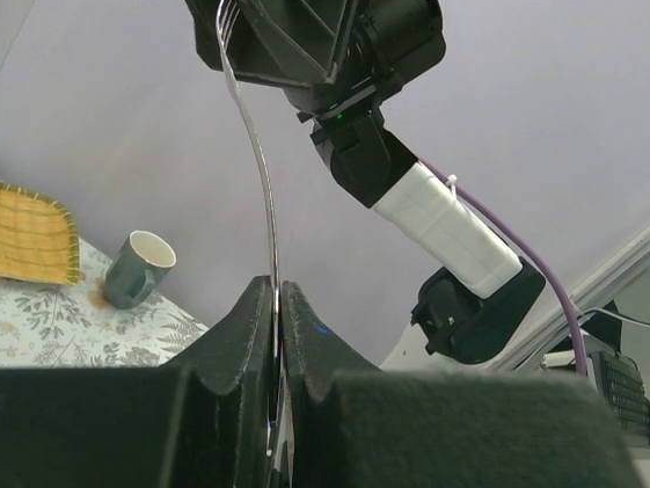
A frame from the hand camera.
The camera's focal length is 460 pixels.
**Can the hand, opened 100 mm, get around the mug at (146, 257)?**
Yep.

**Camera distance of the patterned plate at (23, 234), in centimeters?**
70.7 cm.

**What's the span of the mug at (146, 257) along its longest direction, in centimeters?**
12.6 cm.

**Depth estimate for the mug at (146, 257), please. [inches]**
28.1 in.

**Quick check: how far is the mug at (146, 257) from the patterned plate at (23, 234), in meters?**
0.196 m.

